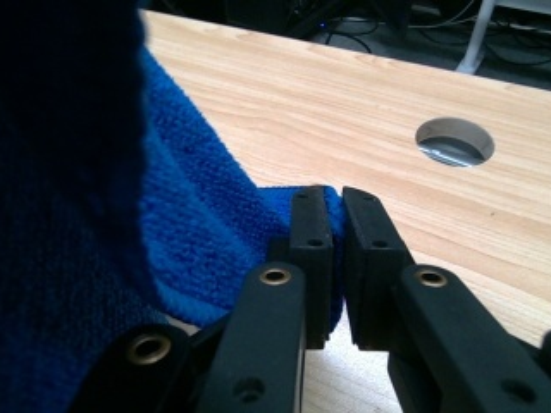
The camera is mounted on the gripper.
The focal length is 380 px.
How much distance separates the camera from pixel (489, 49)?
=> about 145.0 cm
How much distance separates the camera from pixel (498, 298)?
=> about 16.8 cm
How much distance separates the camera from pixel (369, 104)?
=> about 27.4 cm
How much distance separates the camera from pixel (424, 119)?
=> about 25.7 cm
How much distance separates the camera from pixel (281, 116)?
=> about 27.5 cm
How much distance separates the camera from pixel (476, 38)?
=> about 125.3 cm
